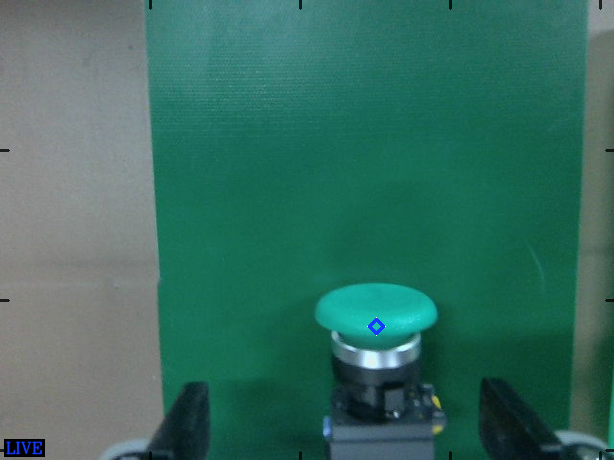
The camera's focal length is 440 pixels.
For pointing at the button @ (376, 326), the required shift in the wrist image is up.
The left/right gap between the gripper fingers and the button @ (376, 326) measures 0.4in right.
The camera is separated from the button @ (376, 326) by 5.6in.
